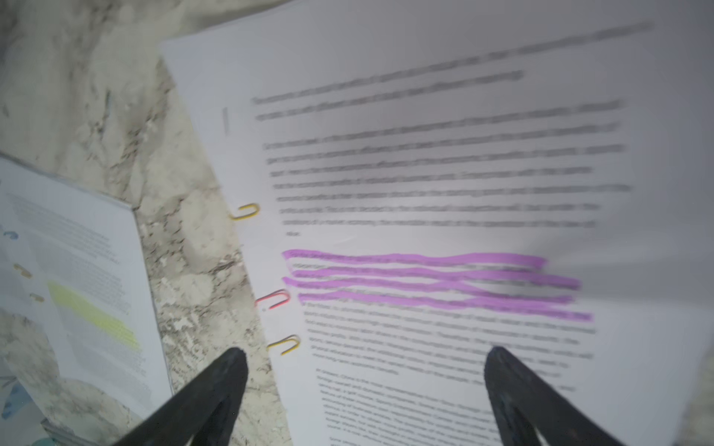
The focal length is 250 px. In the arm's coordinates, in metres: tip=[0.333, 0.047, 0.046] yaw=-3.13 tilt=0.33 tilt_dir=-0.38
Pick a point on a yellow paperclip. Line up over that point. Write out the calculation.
Yellow paperclip: at (293, 338)
Going straight down, the gripper lands at: (384, 297)
Error right in the picture ≈ -0.062 m
Error up in the picture ≈ -0.046 m
Picture right, in the arm's axes = (cos(yaw), sin(yaw)) = (cos(-3.13), sin(-3.13)) = (-1.000, -0.012)
Picture up, in the arm's axes = (-sin(yaw), cos(yaw)) = (0.012, -1.000)
Move = error right * picture right + error up * picture up = -0.062 * (-1.000, -0.012) + (-0.046) * (0.012, -1.000) = (0.061, 0.047) m
Target = tip + move = (0.333, 0.047) + (0.061, 0.047) = (0.394, 0.094) m
Distance to move = sqrt(0.061^2 + 0.047^2) = 0.077 m
Lined up to begin with (within 0.02 m)? 0.077 >= 0.02, so no
